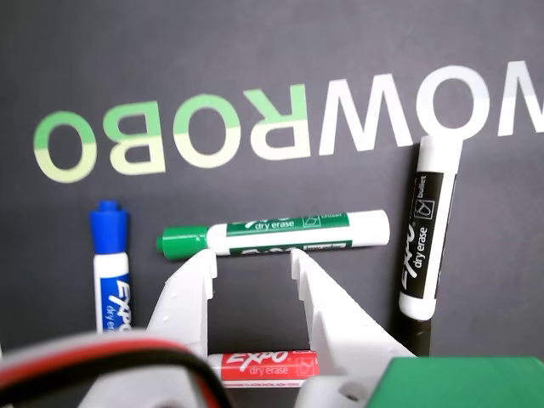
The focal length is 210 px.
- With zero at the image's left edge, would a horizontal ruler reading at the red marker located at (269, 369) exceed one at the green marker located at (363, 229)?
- No
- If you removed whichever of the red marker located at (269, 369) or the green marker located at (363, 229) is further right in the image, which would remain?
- The red marker
